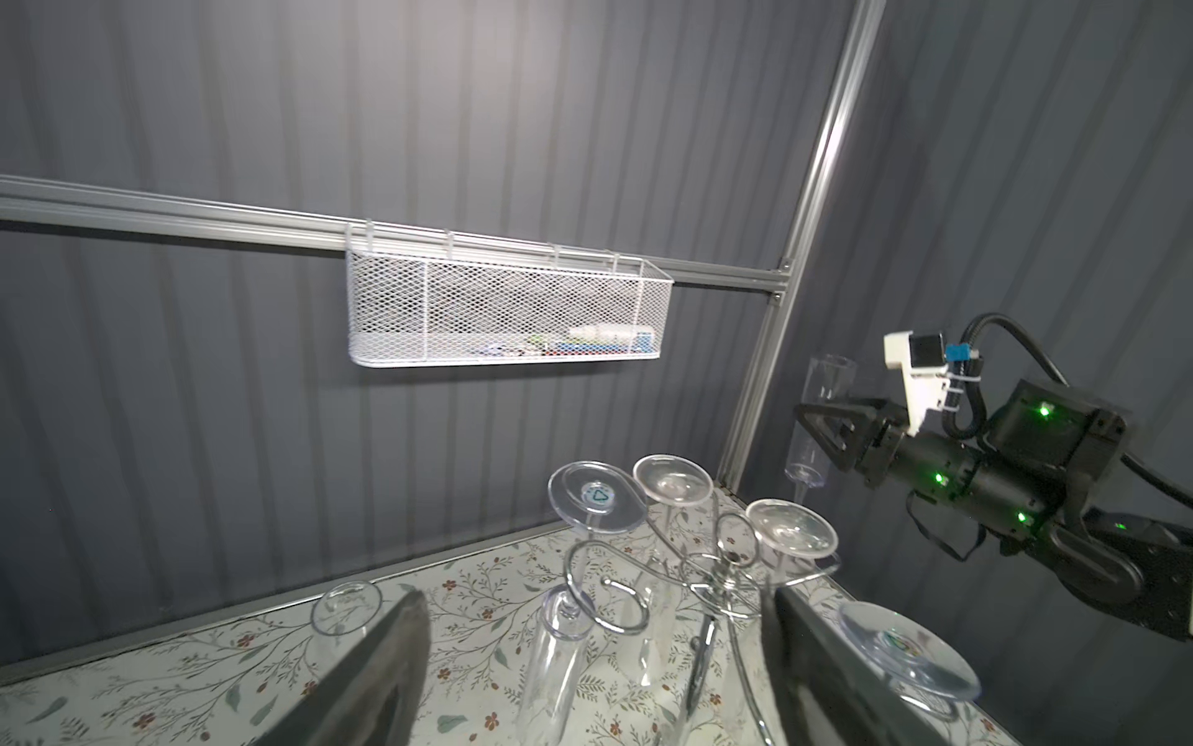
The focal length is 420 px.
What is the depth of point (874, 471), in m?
0.401
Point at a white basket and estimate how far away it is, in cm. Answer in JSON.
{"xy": [453, 299], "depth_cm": 43.5}
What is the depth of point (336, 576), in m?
0.626
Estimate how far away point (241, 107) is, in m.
0.399
